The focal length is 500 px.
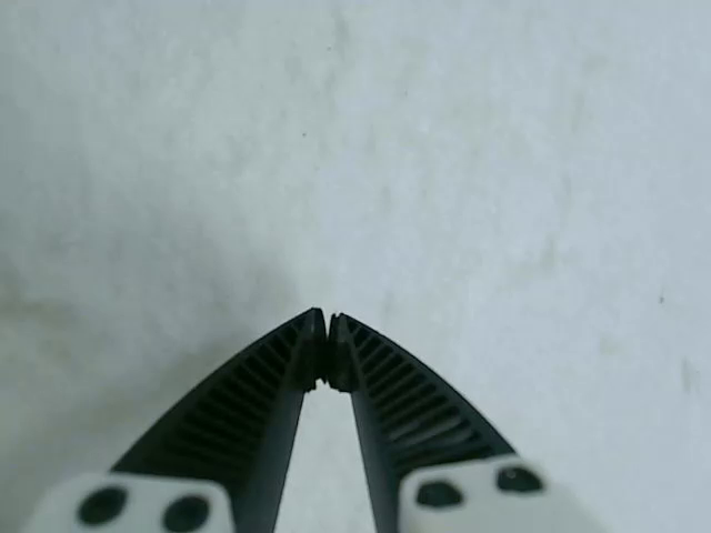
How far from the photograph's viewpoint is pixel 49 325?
133 mm

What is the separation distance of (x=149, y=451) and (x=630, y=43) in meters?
0.230

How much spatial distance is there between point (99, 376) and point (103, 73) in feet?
0.272

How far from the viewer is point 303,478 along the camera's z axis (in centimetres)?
16.5

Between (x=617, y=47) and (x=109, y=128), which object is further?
(x=617, y=47)

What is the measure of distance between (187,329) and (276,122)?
0.223 feet

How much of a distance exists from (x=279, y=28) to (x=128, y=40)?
0.142ft

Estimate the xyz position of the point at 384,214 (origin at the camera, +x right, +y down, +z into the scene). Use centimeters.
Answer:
(0.6, -1.8, 17.0)

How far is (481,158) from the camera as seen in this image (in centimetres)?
18.5

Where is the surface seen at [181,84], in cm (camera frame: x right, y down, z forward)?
(-5.3, -5.2, 14.5)

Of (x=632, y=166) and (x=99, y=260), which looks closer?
(x=99, y=260)

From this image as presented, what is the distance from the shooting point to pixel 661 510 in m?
0.230

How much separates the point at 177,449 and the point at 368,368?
41mm

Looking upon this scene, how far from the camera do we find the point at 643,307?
222 millimetres

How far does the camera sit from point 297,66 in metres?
0.157

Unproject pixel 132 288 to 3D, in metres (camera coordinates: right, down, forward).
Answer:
(-0.065, 0.006, 0.141)

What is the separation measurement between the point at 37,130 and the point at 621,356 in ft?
0.746

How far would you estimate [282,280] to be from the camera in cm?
15.7

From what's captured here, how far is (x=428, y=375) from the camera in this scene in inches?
4.12

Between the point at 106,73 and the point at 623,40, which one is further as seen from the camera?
the point at 623,40

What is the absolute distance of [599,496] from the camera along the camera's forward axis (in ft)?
0.709
